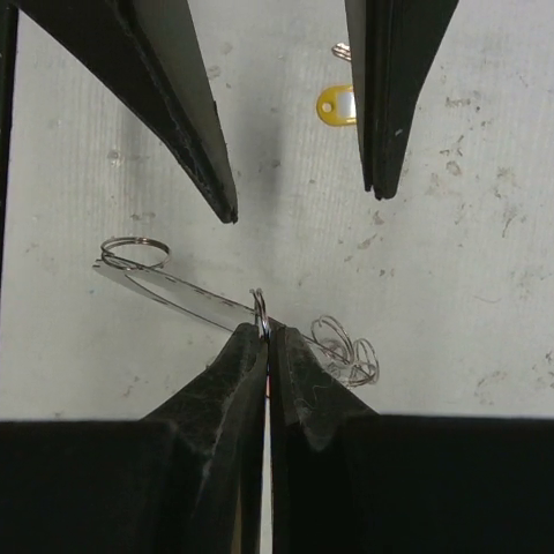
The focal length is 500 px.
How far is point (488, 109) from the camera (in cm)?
30.0
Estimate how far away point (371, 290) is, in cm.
30.6
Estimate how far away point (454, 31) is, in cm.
29.3
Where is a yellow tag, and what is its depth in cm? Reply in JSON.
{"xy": [336, 98], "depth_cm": 29.2}
